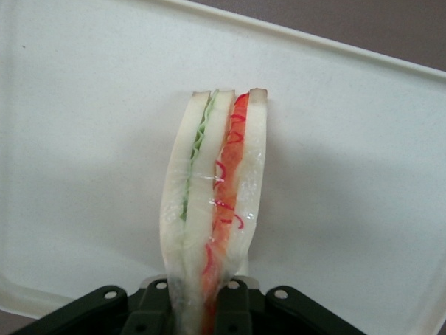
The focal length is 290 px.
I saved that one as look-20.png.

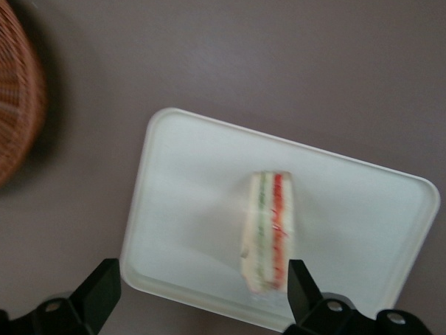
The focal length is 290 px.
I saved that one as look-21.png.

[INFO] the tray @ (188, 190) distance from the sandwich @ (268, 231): 12.0 centimeters
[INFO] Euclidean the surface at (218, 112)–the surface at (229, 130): 2.7 centimeters
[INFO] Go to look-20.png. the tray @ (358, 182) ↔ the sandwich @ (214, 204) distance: 13.2 centimeters
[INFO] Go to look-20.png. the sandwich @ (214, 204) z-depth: 12.6 centimeters
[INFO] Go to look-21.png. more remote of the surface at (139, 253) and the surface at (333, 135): The surface at (139, 253)
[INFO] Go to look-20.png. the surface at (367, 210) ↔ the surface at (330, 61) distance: 11.2 centimeters
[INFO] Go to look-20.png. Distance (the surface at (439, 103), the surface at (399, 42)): 5.0 centimeters
